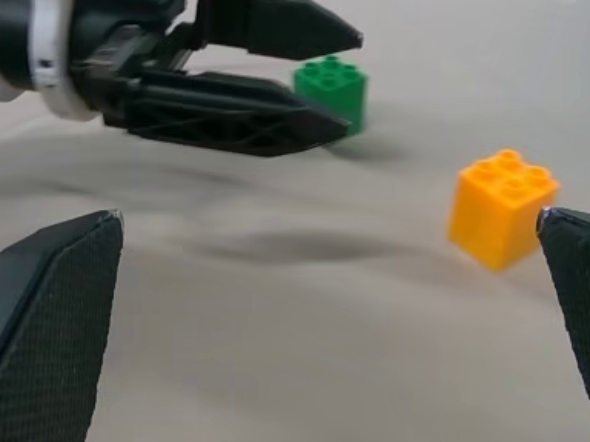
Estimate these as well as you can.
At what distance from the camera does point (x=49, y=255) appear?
0.075 meters
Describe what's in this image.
A wrist-camera view of a pale tabletop with a green and an orange toy building block on it, another black robot gripper reaching in from the upper left, and the camera's own dark gripper fingers at the sides.
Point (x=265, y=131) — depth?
0.193 meters
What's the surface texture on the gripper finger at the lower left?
It has a fine ribbed or grid-like texture on its dark surface.
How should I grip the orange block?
Close the fingers on two opposite flat sides, keeping clear of the studs on top, and use moderate force.
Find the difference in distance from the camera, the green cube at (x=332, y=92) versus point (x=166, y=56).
0.076 meters
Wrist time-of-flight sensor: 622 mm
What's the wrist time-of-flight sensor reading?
The wrist time-of-flight sensor reads 622 mm.
